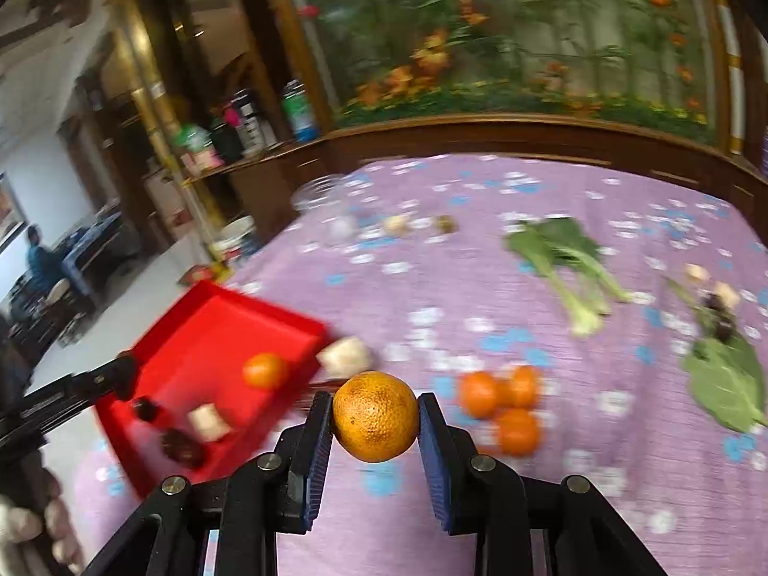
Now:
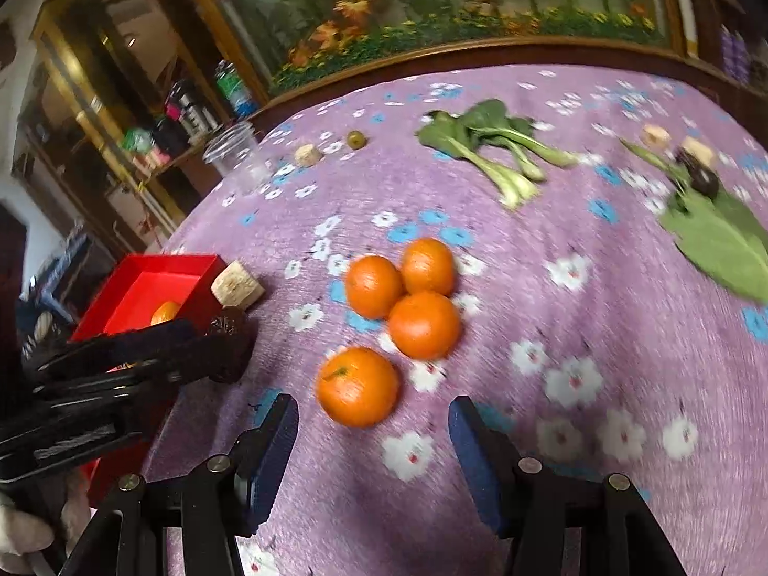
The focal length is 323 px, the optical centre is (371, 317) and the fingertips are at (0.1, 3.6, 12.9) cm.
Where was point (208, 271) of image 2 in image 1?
[317, 338]
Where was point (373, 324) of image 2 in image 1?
[473, 422]
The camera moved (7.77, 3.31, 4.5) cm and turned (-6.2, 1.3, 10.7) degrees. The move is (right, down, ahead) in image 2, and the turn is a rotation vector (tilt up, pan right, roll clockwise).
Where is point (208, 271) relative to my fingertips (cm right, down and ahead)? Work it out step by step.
Match in image 1: (317, 338)
Lens distortion: too large to triangulate
Depth by eye ≈ 23.1 cm
Right of the camera ≈ -13.0 cm
Down from the camera ≈ -3.6 cm
Offset = (right, down, depth) - fingertips = (-13.0, -3.6, 23.1) - (0.1, 3.6, 12.9) = (-13.1, -7.2, 10.2) cm
Between the fingers? no
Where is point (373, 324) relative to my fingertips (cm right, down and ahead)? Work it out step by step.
Match in image 1: (473, 422)
Lens distortion: too large to triangulate
Depth by eye ≈ 18.1 cm
Right of the camera = (x - centre x) × depth / focal length = (373 - 371) × 18.1 / 323 = 0.1 cm
Down from the camera = (y - centre y) × depth / focal length = (324 - 317) × 18.1 / 323 = 0.4 cm
Offset = (right, down, depth) - fingertips = (0.1, 0.4, 18.1) - (0.1, 3.6, 12.9) = (0.0, -3.2, 5.2) cm
Between the fingers? no
